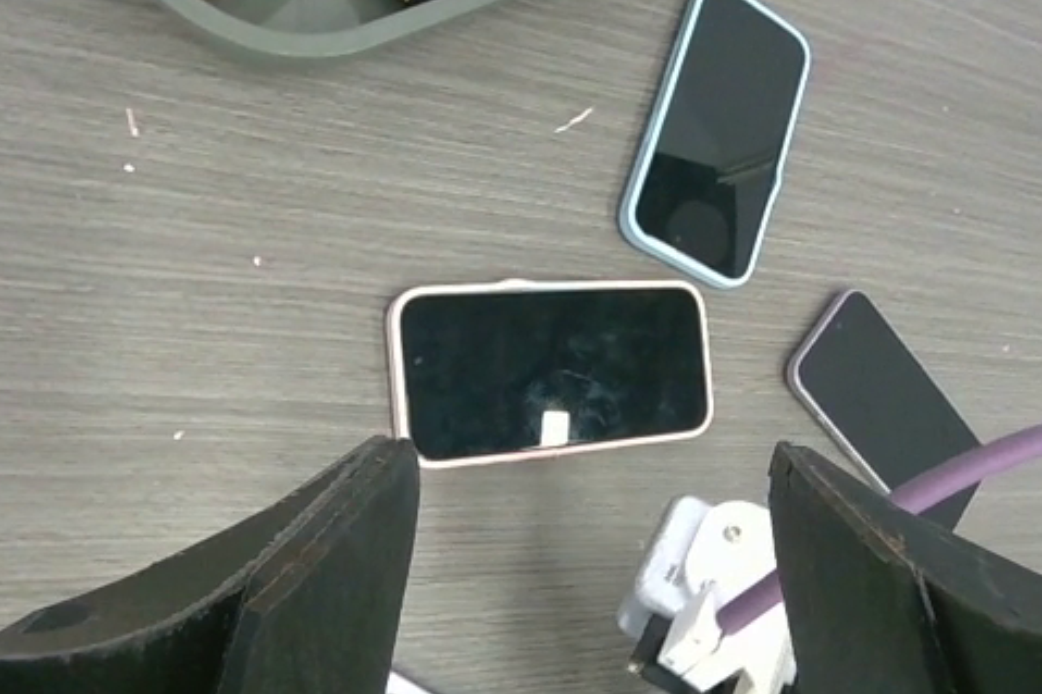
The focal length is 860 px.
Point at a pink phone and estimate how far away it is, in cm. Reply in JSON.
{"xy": [549, 370], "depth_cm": 37.4}
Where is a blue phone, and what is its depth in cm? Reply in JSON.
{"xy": [716, 133], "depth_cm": 42.6}
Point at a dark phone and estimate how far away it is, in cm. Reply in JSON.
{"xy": [882, 399], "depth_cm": 47.3}
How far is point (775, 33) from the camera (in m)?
0.448
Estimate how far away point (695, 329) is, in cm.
41.0
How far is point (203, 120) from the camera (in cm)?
33.0
